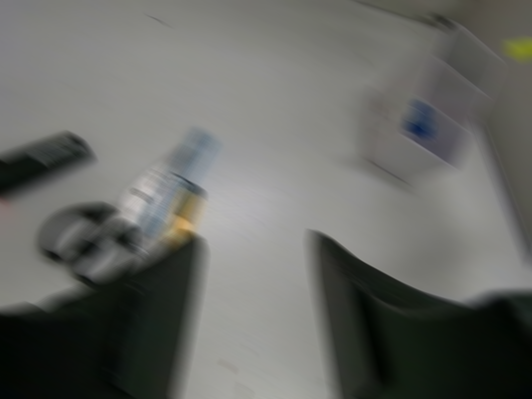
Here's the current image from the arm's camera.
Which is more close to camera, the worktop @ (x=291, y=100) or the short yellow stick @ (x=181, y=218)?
Closer: the short yellow stick
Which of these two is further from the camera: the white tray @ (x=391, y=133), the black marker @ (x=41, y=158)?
The white tray is more distant.
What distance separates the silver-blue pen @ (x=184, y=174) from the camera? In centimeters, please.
It's roughly 31.5 cm from the lens.
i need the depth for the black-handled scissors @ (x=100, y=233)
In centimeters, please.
27.2 cm.
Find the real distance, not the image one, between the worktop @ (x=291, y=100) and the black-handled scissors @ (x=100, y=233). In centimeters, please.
They're about 27.4 cm apart.
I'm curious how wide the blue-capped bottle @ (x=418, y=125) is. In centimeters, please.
I'd put it at 2.4 cm.
